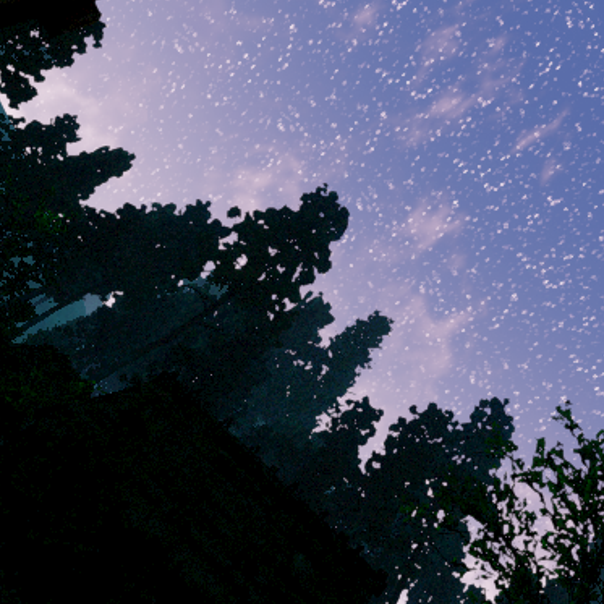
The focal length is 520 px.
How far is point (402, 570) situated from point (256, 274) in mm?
46366

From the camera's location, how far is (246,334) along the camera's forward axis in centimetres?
7853

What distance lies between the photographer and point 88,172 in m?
81.4

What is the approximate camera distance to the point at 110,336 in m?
83.0

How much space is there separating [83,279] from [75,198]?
1254cm

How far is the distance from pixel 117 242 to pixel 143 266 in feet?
27.7

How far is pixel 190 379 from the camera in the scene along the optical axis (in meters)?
74.1

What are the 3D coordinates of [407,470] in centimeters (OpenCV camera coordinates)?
(1582, 2515, 7475)

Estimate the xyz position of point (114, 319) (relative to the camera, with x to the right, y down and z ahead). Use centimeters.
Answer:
(-2647, 282, 8047)

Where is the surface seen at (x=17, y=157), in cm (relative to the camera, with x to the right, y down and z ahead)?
(-3450, -1765, 7129)

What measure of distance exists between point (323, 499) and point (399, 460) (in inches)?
493

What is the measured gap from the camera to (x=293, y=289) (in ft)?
260

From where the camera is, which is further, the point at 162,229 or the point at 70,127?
the point at 162,229

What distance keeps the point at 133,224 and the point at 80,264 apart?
871 centimetres

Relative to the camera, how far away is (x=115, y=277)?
269 feet

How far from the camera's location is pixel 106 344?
83.3m

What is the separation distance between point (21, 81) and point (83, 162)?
1405 centimetres

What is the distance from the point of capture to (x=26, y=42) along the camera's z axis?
212ft

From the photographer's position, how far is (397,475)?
74413 millimetres
